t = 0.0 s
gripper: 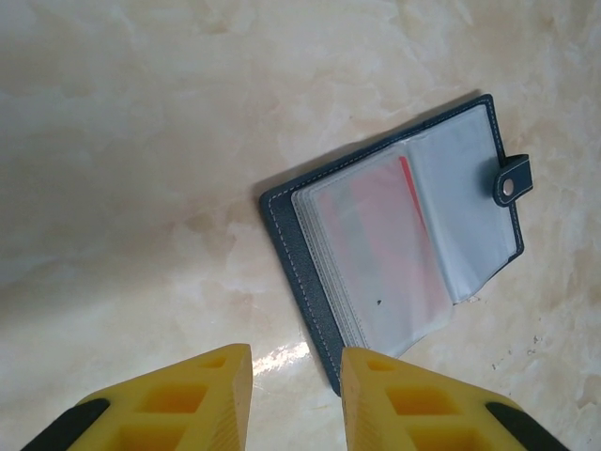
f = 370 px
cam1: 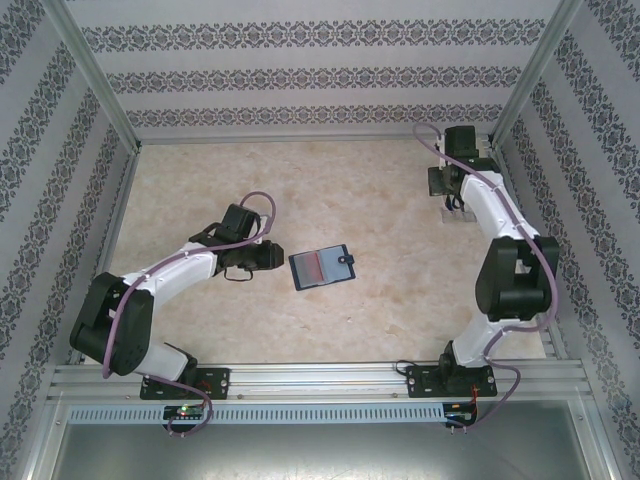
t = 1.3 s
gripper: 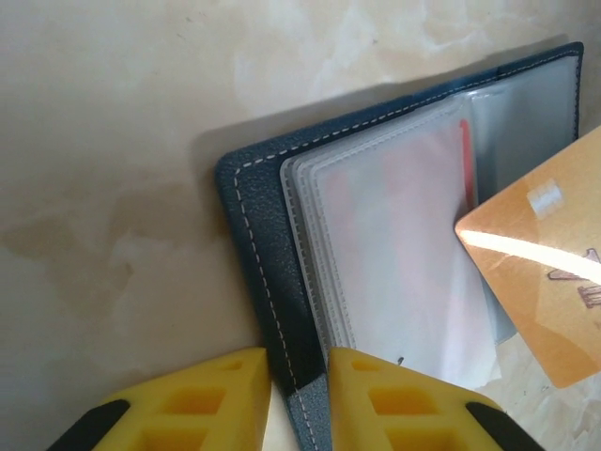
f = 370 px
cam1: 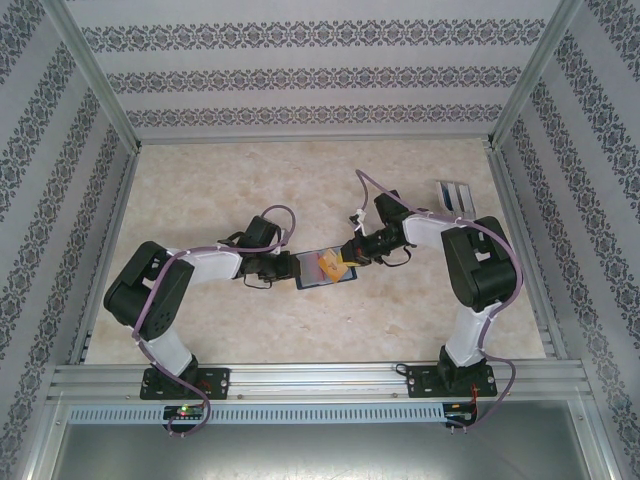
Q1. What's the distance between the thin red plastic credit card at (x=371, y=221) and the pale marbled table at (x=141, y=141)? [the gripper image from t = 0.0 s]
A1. Straight line: 10.3 centimetres.

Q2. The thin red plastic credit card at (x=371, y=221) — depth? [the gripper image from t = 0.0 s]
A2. It's 17.2 centimetres away.

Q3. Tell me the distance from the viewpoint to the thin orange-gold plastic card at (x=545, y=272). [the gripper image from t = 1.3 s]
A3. 11.5 centimetres.

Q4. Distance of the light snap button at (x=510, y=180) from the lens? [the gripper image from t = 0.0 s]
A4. I'd estimate 20.7 centimetres.

